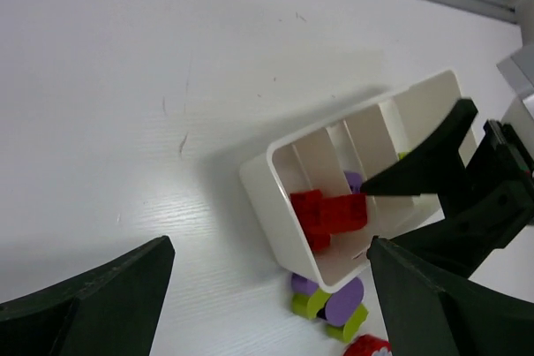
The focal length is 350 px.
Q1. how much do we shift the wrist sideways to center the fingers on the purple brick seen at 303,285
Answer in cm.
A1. It comes to 2.6 cm to the right.

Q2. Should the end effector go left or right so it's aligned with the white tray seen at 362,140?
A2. Right!

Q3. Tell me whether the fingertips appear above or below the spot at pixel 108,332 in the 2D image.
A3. In the 2D image, the fingertips are above the spot at pixel 108,332.

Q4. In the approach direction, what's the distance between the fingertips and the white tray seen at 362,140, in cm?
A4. Around 25.4 cm forward.

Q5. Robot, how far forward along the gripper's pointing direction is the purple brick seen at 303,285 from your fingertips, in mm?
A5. 88 mm along the approach axis.

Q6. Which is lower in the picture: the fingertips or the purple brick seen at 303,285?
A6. In the picture, the purple brick seen at 303,285 appears lower than the fingertips.

